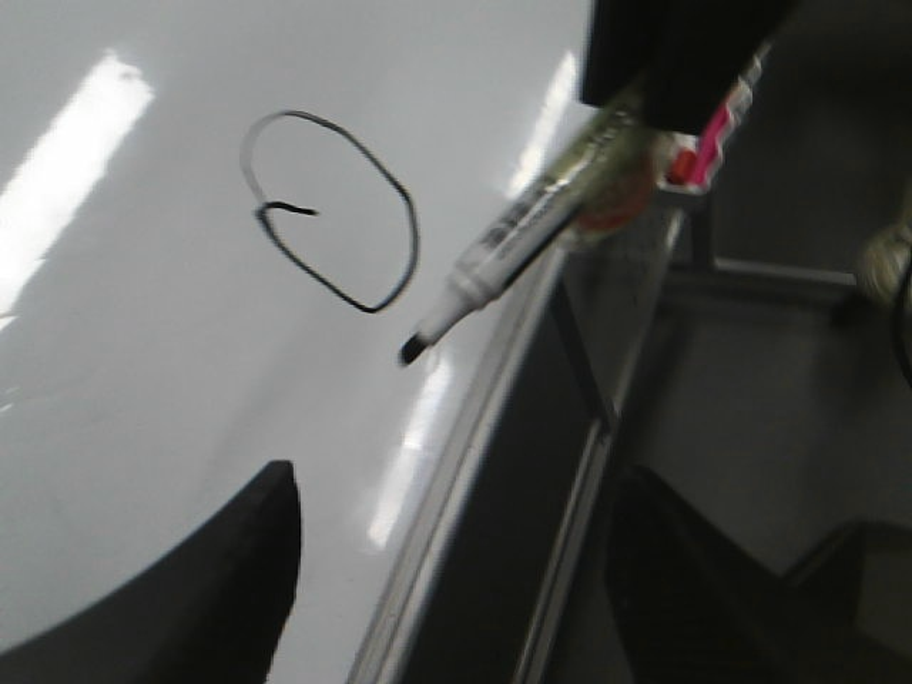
As viewed from the wrist camera, by how much is the marker above or below the gripper's line in cm? A rough figure will do. Just the number. Positive means down. -> -5
how far is the marker in front of gripper along the direction its pointing
Answer in cm. A rough figure will do. Just the number. -> 8
Sideways, where's the marker compared to the fingertips in cm? A rough figure will do. Just the number. Positive means right. -> +4
